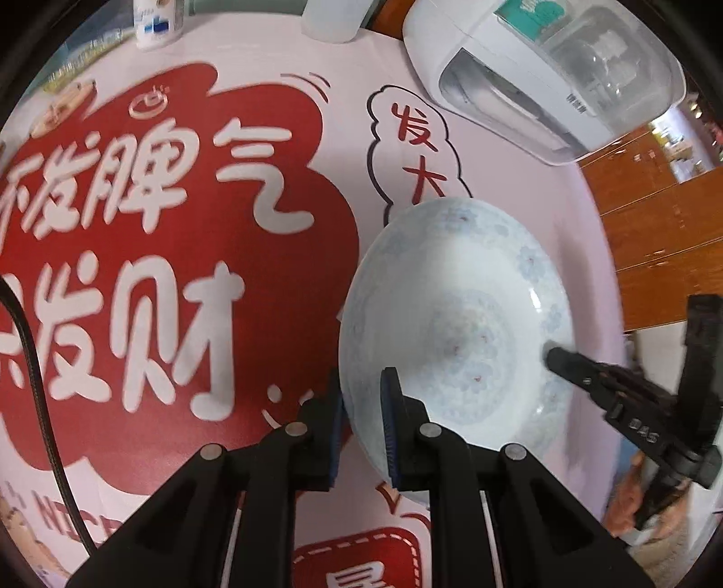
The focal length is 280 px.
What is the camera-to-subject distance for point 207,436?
0.106 meters

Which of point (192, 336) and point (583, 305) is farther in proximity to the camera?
point (583, 305)

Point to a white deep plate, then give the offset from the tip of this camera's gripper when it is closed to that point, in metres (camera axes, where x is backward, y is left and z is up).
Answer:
(457,326), offset (-0.026, -0.057, 0.023)

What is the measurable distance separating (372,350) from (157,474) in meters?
0.130

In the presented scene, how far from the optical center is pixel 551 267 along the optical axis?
167 millimetres

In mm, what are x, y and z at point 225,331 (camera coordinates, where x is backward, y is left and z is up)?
(-118, 62, -12)

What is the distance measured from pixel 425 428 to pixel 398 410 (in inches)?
0.54

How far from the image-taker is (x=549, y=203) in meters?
0.249

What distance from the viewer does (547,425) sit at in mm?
150

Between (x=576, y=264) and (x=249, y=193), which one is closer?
(x=249, y=193)

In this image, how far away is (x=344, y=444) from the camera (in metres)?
0.129

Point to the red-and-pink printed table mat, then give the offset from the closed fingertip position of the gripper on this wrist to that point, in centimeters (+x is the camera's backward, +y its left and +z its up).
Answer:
[180, 253], offset (1.5, 8.8, 6.1)

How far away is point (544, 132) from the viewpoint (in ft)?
0.678

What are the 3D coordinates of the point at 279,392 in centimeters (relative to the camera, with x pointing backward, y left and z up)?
(-12.2, 3.8, -4.0)

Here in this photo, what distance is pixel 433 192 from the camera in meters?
0.179

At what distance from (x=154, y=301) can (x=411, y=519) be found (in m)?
0.189

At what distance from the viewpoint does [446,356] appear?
151mm

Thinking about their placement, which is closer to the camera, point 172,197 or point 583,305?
point 172,197

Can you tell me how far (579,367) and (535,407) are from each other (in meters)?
0.043
